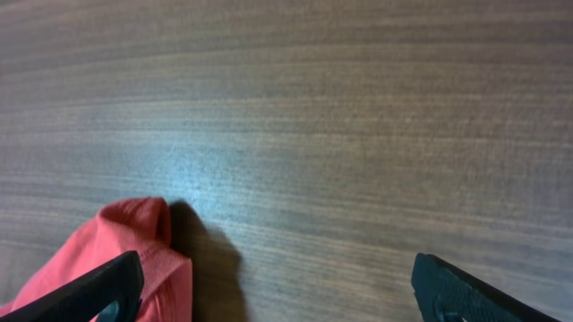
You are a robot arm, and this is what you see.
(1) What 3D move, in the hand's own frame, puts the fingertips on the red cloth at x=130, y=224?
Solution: 10.5cm left, 5.1cm down and 8.8cm forward
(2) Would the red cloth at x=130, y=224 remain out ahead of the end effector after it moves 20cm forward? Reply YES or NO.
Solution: NO
